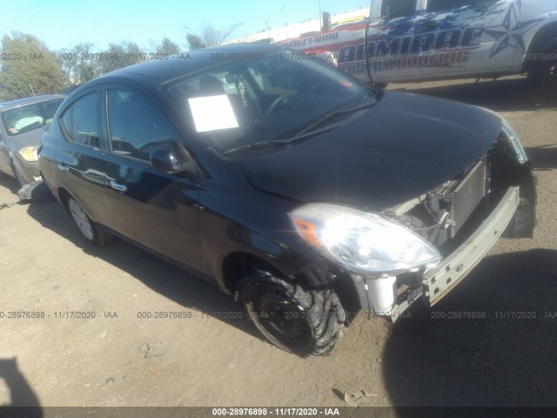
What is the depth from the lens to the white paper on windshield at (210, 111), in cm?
267.6
